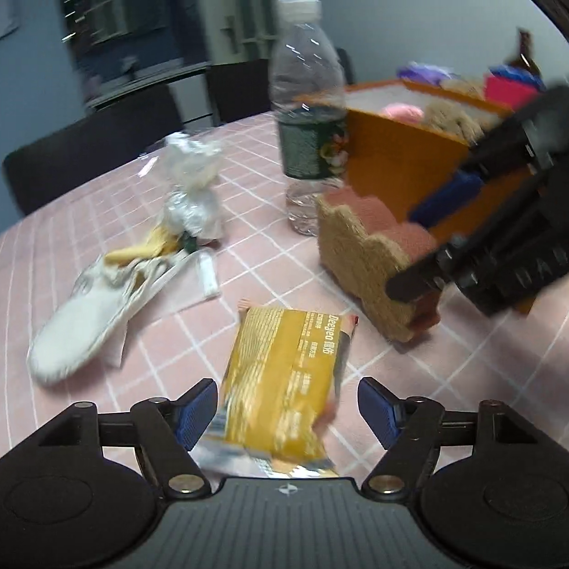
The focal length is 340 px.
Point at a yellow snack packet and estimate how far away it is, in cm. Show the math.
Pixel: (281, 364)
Opposite edges: (227, 368), (338, 393)
Size in the image = sqrt((338 - 227)^2 + (393 - 368)^2) = 114 px
Actual size ≈ 6.6 cm
Distance from the camera = focal length * actual size / size in the image = 340 * 6.6 / 114 = 19.7 cm
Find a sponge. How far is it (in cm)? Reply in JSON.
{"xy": [358, 254], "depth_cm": 20.8}
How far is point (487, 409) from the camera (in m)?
0.079
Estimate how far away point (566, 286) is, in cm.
24.1
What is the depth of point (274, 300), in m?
0.268
